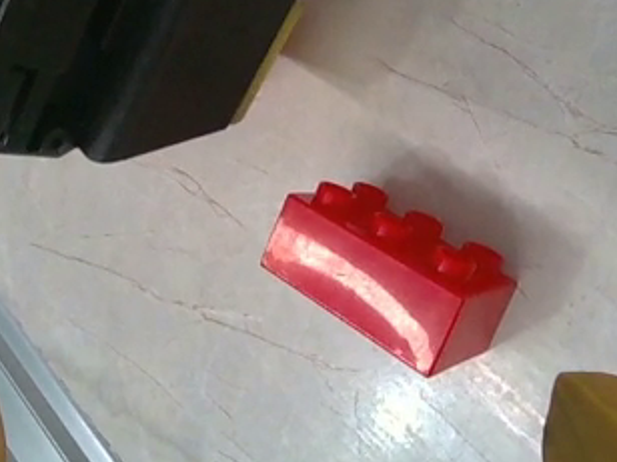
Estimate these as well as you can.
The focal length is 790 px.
**How long does the red lego measure from end to end?**
~2.1 inches

